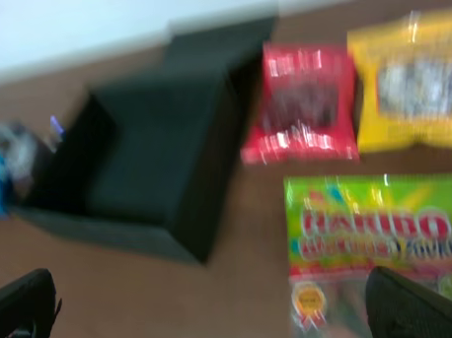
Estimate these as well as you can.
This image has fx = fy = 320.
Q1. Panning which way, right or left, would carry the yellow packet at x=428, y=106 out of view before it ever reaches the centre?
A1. left

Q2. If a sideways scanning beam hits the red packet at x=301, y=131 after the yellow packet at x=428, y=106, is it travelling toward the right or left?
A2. left

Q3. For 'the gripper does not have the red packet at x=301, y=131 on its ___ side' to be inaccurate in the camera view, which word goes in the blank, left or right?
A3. right

